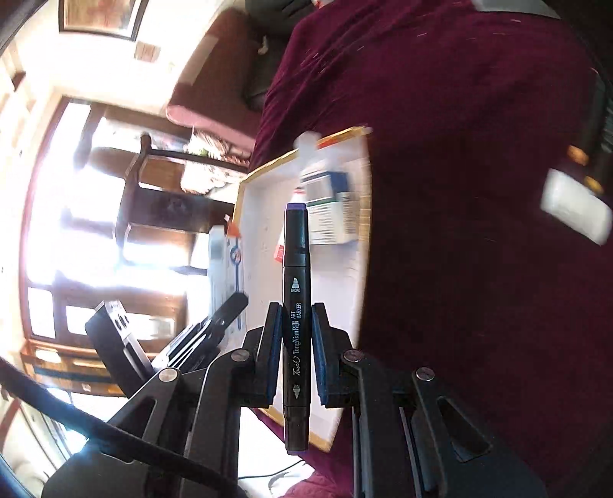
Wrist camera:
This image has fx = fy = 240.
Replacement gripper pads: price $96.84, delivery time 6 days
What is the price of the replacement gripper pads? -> The replacement gripper pads cost $96.84.
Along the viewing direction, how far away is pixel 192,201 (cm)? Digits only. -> 66
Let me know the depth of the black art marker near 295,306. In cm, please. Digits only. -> 11
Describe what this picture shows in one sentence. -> A robotic gripper holds a marker upright above a cloth-covered surface, with a shallow tray of small containers behind it and furniture near a bright window in the background.
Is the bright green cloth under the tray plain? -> The cloth is not bright green; it is a plain dark maroon.
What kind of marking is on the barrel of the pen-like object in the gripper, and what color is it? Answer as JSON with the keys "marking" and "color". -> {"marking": "printed lettering", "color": "white"}
